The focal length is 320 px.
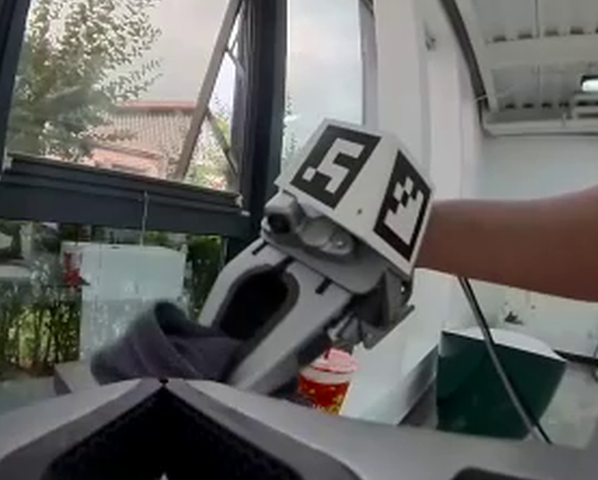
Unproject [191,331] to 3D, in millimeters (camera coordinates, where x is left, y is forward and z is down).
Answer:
(62, 186, 56)

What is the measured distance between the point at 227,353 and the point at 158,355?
2.11 inches

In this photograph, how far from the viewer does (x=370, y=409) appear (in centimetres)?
134.5

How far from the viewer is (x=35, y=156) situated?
0.45 m

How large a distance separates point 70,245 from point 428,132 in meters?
1.60

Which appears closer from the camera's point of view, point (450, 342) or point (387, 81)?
point (387, 81)

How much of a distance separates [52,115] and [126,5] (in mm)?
372

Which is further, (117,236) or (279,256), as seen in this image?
(117,236)

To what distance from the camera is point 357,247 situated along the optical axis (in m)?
0.21

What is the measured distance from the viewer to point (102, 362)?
14.8cm

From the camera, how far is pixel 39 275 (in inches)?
23.81

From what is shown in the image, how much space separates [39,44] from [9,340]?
723 millimetres

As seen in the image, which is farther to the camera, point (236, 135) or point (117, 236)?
point (236, 135)

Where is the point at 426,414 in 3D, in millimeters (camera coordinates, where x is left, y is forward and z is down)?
(-892, 2135, 1107)

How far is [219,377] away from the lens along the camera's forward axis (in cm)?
18.2

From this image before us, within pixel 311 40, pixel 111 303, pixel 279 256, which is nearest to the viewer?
pixel 279 256

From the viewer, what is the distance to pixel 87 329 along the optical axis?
73.0 cm

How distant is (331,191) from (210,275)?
2.938ft

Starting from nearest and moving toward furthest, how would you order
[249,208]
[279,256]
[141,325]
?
[141,325], [279,256], [249,208]

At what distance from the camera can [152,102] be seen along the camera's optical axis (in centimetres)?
72.2

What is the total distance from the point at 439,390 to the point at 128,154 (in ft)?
6.88

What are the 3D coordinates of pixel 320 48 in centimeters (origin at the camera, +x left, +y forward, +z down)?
(-15.4, 149.1, -89.8)

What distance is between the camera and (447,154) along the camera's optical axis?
242.6 cm
